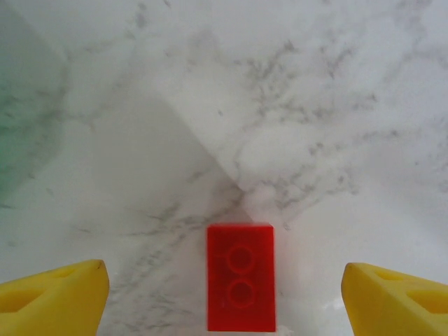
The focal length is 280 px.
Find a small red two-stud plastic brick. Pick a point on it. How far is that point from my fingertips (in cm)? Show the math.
Where the fingertips would meet: at (225, 276), depth ≈ 9.3 cm
Small red two-stud plastic brick: at (240, 276), depth ≈ 12.7 cm
Forward = object depth - fingertip depth = 12.7 - 9.3 = 3.4 cm
Right of the fingertips ≈ 0.7 cm
Down from the fingertips ≈ 1.3 cm
Distance = sqrt(forward^2 + right^2 + down^2) = sqrt(3.4^2 + 0.7^2 + 1.3^2) = 3.7 cm
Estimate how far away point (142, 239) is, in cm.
15.4
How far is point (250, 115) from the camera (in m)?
0.16
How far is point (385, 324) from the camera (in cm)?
7.0
